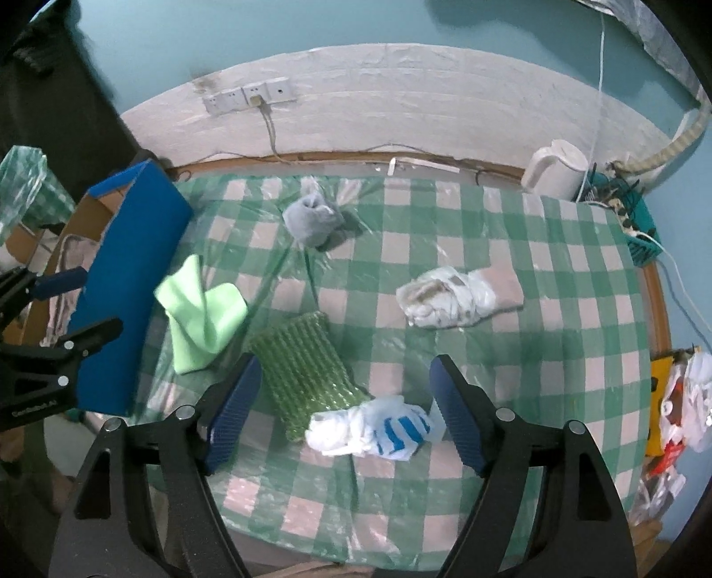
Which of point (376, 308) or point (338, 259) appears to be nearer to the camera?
point (376, 308)

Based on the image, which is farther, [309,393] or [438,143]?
[438,143]

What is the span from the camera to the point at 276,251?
11.71 inches

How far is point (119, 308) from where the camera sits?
0.758ft

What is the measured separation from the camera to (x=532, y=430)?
62mm

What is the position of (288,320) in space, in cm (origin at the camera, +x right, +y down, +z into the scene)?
(-5.4, 3.1, 25.9)

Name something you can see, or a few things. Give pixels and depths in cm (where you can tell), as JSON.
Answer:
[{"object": "teal basket", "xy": [641, 240]}, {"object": "white kettle", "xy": [559, 169], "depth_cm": 48.0}, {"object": "grey rolled sock", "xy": [311, 218], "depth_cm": 25.2}, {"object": "green checked tablecloth", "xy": [556, 275], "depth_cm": 24.2}, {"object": "light green cloth", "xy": [200, 319], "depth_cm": 24.8}]

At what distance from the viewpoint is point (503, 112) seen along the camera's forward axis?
21.86 inches

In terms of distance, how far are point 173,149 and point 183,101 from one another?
0.283 m

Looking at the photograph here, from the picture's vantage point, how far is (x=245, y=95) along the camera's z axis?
26.55 inches

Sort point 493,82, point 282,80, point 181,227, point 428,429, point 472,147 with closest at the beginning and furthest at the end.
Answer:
1. point 428,429
2. point 181,227
3. point 493,82
4. point 282,80
5. point 472,147

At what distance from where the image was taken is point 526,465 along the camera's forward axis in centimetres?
4.8

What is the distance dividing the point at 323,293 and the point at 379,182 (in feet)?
0.474

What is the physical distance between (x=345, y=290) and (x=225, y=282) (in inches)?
5.20

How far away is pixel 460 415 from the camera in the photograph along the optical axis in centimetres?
7.8

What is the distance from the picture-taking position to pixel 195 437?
6.5 centimetres

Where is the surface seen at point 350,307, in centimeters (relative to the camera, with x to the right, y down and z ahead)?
(0.6, 1.9, 26.8)

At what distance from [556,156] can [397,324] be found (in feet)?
2.048
